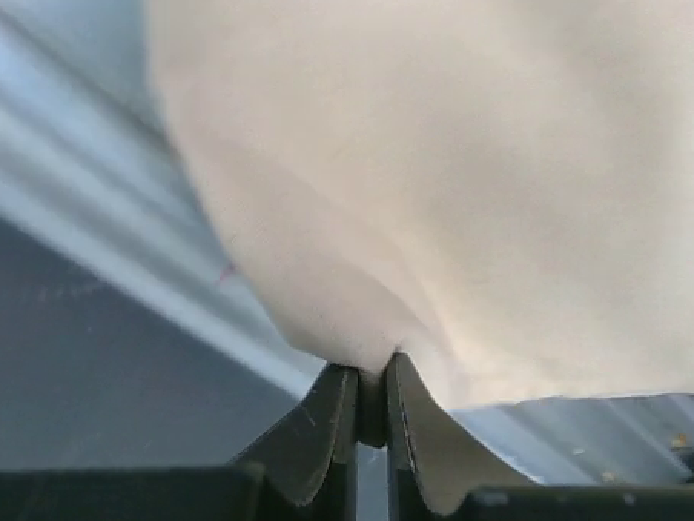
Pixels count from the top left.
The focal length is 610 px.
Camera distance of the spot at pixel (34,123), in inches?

5.7 in.

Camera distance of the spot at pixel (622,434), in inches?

8.5 in.

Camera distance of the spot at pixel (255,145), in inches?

5.8 in.

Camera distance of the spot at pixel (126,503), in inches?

1.3 in.

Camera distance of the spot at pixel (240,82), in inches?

5.5 in.

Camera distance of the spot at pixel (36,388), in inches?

7.5 in.

